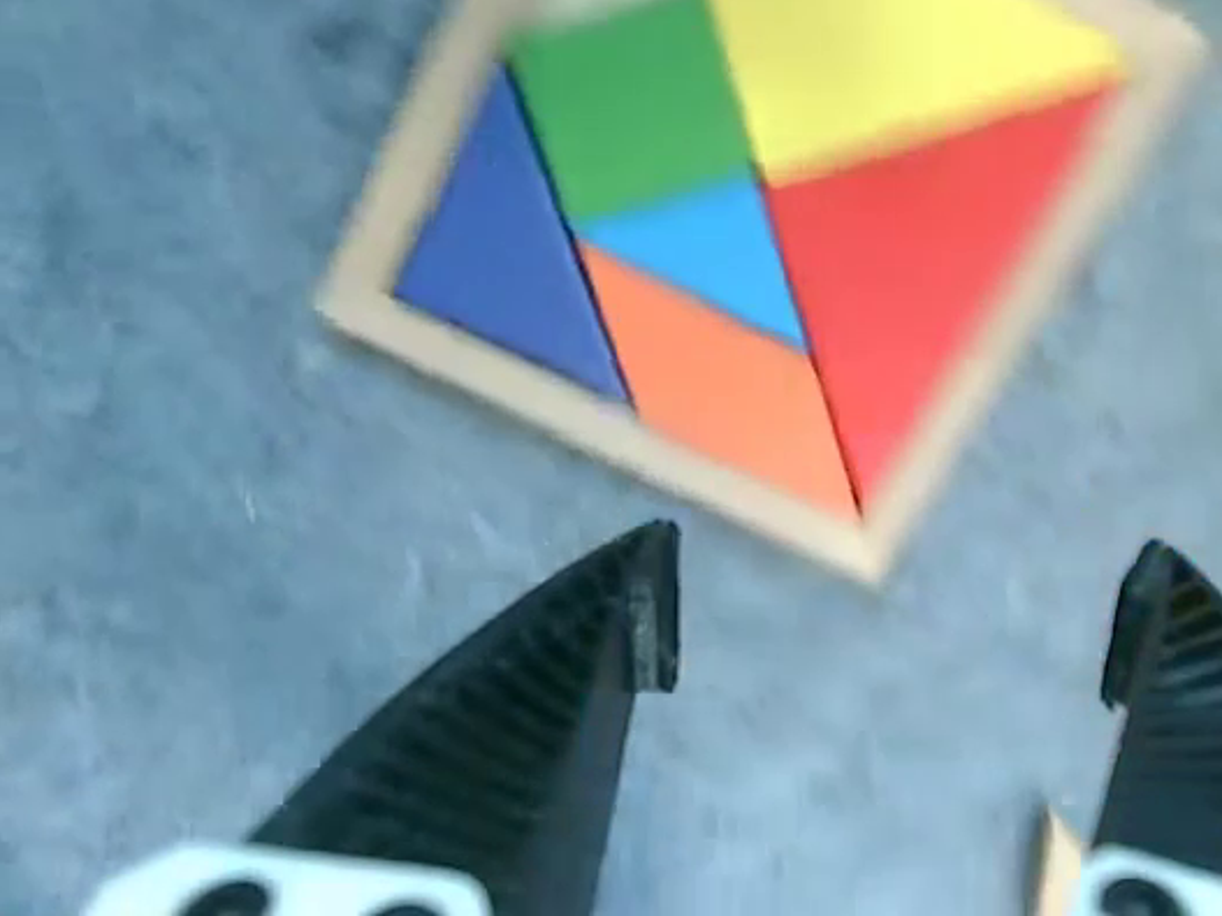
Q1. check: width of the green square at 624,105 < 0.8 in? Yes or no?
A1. no

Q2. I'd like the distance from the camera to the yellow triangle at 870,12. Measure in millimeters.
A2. Maybe 181 mm.

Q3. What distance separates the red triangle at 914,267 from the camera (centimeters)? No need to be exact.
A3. About 19 cm.

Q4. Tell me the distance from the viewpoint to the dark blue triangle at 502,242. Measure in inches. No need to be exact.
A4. That's 7 in.

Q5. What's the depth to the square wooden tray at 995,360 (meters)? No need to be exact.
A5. Depth: 0.20 m.

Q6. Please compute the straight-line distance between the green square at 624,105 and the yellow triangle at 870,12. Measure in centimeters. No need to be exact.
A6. Estimated: 5 cm.

